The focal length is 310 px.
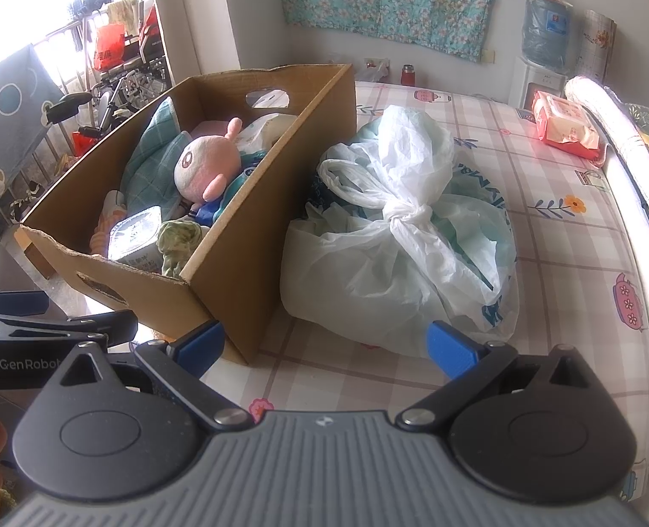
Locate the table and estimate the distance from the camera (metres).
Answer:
[555,245], 0.292 metres

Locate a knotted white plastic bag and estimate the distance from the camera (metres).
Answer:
(401,228), 0.208 metres

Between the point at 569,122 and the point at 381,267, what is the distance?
46.9 cm

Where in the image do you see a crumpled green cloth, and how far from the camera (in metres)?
(180,241), 0.249 metres

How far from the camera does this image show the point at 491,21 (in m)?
1.219

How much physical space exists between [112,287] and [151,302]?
0.048 m

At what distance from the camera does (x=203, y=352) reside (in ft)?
0.342

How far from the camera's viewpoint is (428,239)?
0.204m

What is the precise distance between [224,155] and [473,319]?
0.300m

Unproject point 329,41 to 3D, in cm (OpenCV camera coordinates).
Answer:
(3.2, -137.7, 164.5)

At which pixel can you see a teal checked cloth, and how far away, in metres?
(154, 168), 0.348 metres

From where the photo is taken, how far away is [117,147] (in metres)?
0.355

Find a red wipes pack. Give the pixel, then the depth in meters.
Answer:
(569, 126), 0.377 meters

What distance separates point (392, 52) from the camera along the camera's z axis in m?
1.590

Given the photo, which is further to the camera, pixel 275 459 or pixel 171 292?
pixel 171 292

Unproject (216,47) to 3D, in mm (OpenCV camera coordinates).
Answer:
(-574, -1133, 1338)

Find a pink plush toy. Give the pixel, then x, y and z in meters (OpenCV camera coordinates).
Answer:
(207,162), at (-0.128, -0.109, 0.321)

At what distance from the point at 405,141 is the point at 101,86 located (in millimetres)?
2219

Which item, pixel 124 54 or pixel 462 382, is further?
pixel 124 54

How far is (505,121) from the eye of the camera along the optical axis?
48.1 cm

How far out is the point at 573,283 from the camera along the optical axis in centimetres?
25.7

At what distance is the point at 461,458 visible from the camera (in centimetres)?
4.5

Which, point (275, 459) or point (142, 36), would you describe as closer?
point (275, 459)
